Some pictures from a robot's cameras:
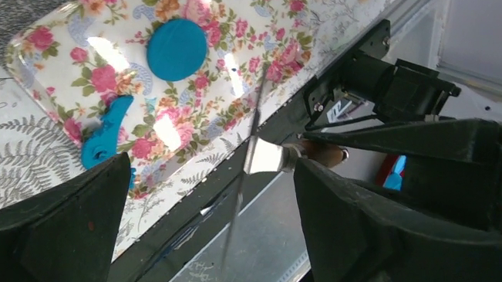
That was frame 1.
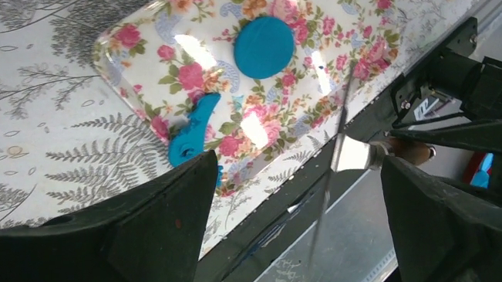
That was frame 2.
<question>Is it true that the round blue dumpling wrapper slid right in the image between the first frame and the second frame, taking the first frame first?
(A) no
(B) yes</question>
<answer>(B) yes</answer>
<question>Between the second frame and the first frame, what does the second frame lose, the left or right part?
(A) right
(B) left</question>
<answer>(A) right</answer>
